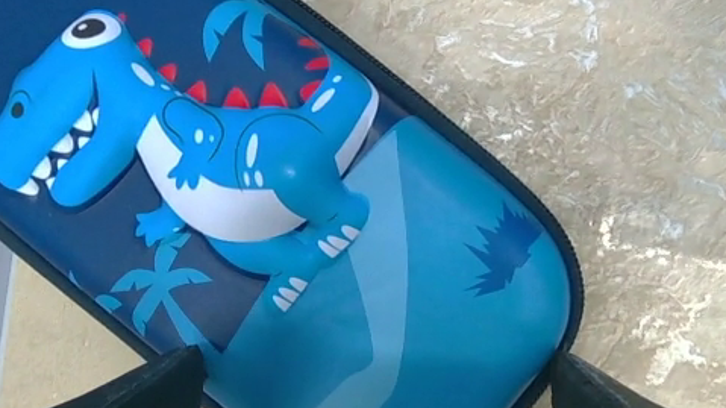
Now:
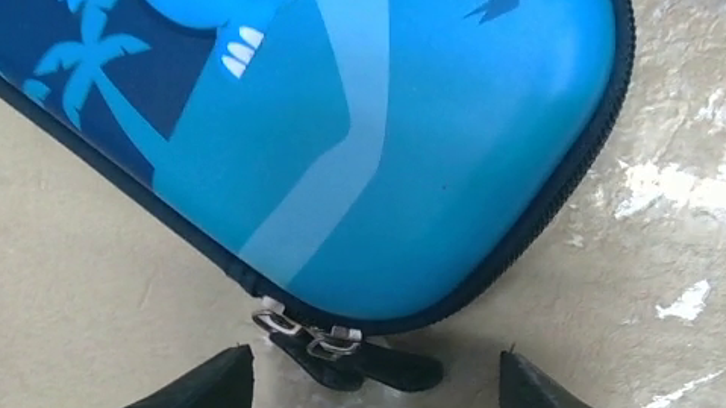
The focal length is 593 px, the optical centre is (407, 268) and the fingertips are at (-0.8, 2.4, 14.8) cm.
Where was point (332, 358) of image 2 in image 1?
out of view
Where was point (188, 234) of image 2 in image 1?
out of view
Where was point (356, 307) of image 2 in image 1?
out of view
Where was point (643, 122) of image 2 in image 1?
[588, 336]
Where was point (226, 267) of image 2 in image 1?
out of view
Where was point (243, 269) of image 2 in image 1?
out of view
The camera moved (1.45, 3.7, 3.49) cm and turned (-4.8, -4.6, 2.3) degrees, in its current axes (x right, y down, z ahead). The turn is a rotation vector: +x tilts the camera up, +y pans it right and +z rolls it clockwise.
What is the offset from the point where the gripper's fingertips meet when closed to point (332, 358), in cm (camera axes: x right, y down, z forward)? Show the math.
In image 1: out of view, so can't triangulate
Estimated depth ~ 13.8 cm
Right of the camera = (x - centre x) * depth / focal length = (332 - 407) * 13.8 / 593 = -1.7 cm
Down from the camera = (y - centre y) * depth / focal length = (358 - 268) * 13.8 / 593 = 2.1 cm
From the fingertips = (right, down, depth) - fingertips = (-1.7, 2.1, 13.8) - (-0.8, 2.4, 14.8) = (-0.9, -0.3, -1.0) cm
Between the fingers? yes
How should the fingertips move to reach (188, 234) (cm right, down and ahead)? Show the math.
In image 1: out of view, so can't triangulate
Estimated depth ~ 13.2 cm
Right of the camera = (x - centre x) * depth / focal length = (188 - 407) * 13.2 / 593 = -4.9 cm
Down from the camera = (y - centre y) * depth / focal length = (234 - 268) * 13.2 / 593 = -0.8 cm
From the fingertips = (right, down, depth) - fingertips = (-4.9, -0.8, 13.2) - (-0.8, 2.4, 14.8) = (-4.1, -3.2, -1.6) cm
Between the fingers? no
